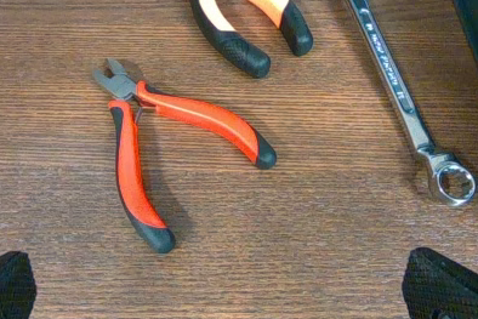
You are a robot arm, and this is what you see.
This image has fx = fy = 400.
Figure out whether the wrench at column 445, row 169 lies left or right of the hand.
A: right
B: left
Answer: A
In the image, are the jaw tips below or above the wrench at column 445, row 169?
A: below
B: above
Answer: A
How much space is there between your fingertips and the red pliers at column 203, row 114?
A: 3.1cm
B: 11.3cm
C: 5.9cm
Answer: B
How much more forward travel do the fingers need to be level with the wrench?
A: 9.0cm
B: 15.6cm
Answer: A
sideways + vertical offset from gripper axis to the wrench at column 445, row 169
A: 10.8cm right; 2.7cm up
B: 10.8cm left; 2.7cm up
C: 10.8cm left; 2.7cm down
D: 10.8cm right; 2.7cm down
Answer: D
